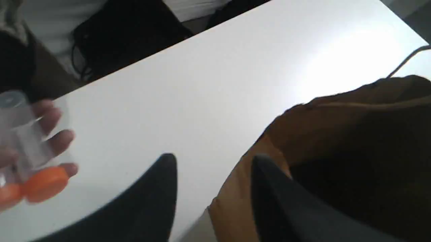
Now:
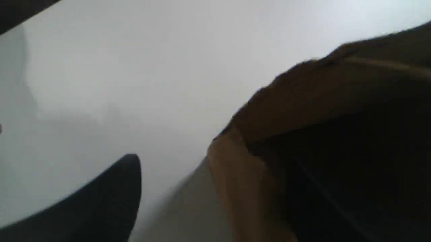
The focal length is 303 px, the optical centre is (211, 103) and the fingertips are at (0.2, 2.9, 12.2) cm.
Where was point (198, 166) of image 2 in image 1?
[202, 214]
